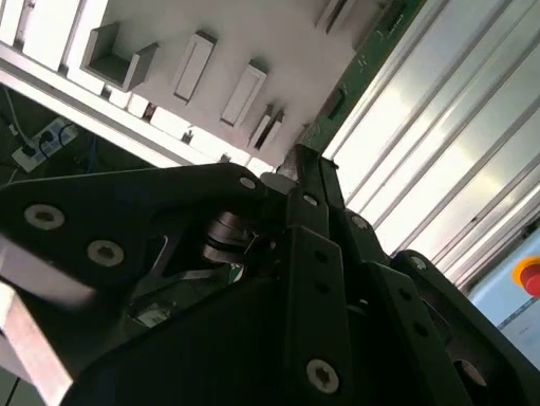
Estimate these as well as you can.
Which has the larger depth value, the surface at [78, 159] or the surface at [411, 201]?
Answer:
The surface at [78, 159]
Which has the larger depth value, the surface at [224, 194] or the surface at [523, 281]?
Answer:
The surface at [523, 281]
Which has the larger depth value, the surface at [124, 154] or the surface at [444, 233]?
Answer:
The surface at [124, 154]
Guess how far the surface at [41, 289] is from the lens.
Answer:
0.071 meters
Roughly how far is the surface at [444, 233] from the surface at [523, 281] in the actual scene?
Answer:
0.082 meters
